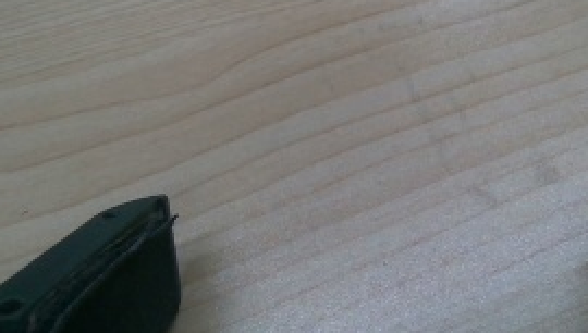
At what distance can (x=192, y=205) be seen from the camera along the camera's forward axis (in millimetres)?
114

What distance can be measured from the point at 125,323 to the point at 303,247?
43mm

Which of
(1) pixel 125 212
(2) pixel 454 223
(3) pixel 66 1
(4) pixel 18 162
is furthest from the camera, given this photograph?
(3) pixel 66 1

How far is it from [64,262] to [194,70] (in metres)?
0.075

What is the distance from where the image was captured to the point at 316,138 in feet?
0.386

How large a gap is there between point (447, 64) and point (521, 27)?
0.025 m

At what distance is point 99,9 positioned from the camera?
14.6 cm

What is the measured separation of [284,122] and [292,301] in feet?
0.146

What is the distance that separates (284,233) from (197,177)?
0.026 meters

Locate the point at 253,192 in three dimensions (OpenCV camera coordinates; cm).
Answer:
(-0.9, 0.6, 11.3)

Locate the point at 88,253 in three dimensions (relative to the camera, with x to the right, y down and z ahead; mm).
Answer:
(-28, 12, 69)

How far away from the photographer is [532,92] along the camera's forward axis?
11.6 centimetres

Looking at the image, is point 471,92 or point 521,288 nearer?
point 521,288

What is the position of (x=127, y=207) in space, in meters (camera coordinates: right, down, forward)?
(-0.027, 0.007, 0.083)

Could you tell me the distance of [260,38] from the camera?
0.441ft

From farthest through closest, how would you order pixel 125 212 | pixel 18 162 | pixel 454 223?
pixel 18 162
pixel 454 223
pixel 125 212

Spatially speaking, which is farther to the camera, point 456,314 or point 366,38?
point 366,38

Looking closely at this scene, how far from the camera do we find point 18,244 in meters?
0.115

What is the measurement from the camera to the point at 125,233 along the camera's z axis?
0.076m

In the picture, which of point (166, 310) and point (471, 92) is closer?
point (166, 310)

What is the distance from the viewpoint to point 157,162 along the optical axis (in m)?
0.120

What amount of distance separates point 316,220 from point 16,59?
96mm

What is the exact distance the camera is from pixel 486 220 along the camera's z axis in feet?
0.335
